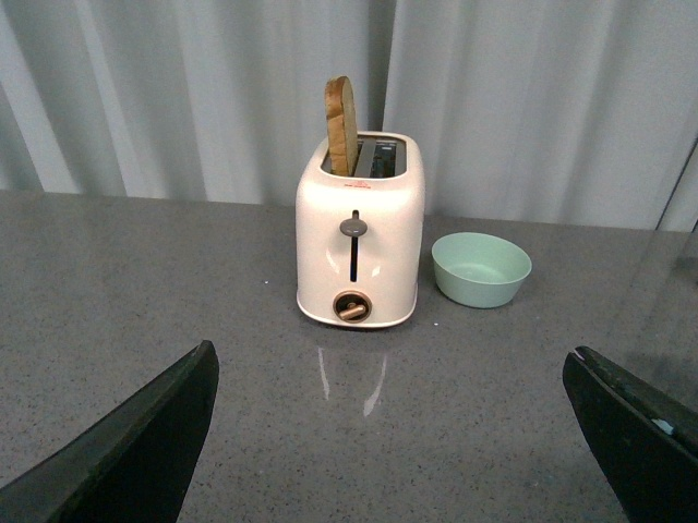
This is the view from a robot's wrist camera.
Question: which of the toaster at x=359, y=246 and the green bowl at x=481, y=269 does the camera see from farther away
Answer: green bowl

Question: Would you say point x=298, y=227 sits under 8 inches away from the camera?
Answer: no

Question: Please report how much more distance separates the camera from point x=25, y=123 than from point x=92, y=367. Give it in inches. Just the number.
Answer: 11.4

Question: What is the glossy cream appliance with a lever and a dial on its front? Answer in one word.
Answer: Toaster

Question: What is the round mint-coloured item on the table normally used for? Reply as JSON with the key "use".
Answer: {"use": "holding food"}

Question: What is the depth value of point x=120, y=399? Give it in inches. Just the number.
Answer: 15.5

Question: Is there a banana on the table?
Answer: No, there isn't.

